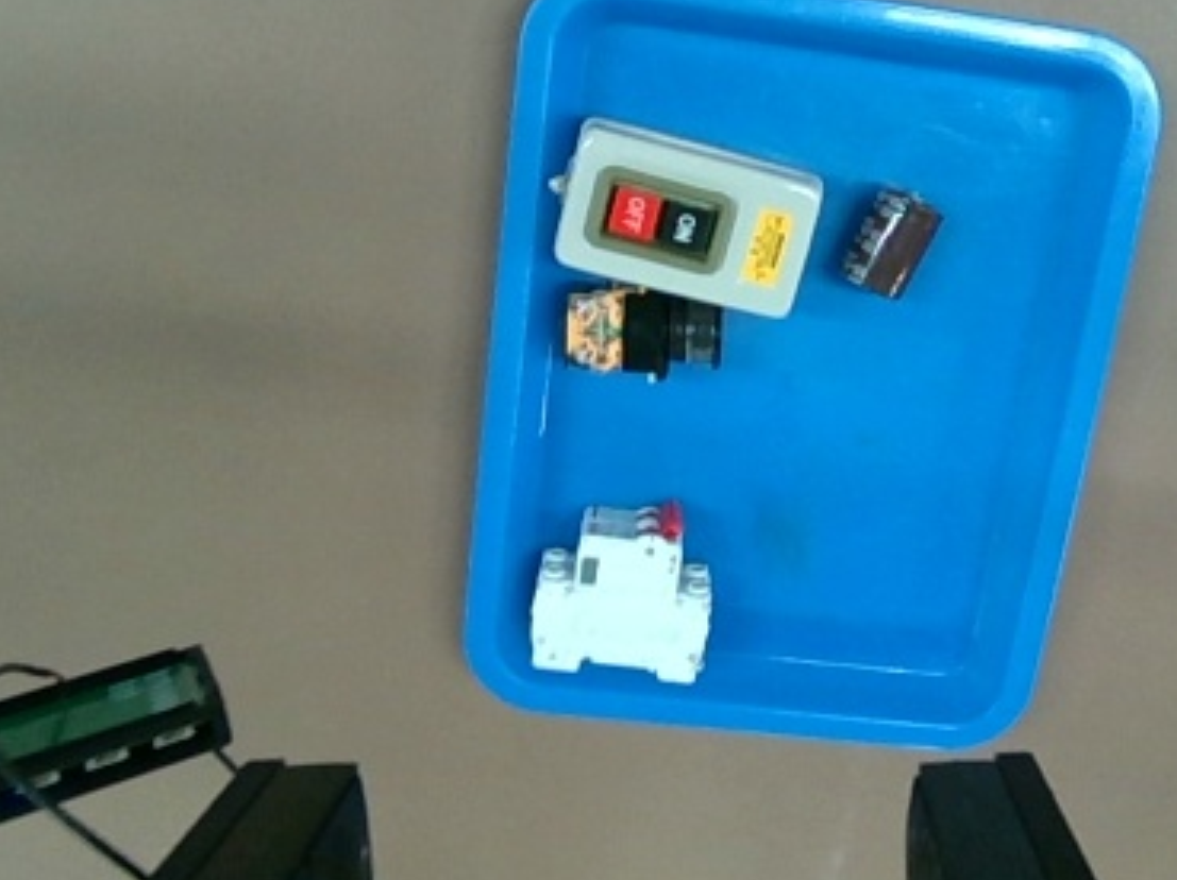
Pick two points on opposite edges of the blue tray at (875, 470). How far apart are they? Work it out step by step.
Real size ≈ 26.3 cm
Edges: (497, 323), (1096, 411)
Size in pixels = √((1096 − 497)² + (411 − 323)²) = 605 px
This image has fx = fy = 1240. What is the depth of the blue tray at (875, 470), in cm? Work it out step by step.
Distance = focal length × real size / size in pixels = 1240 × 26.3 / 605 = 53.9 cm
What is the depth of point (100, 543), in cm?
56.8
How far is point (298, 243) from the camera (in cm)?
53.5
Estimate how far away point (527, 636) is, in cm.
57.2
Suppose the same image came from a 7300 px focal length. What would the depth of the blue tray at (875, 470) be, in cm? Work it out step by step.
Distance = focal length × real size / size in pixels = 7300 × 26.3 / 605 = 317.3 cm
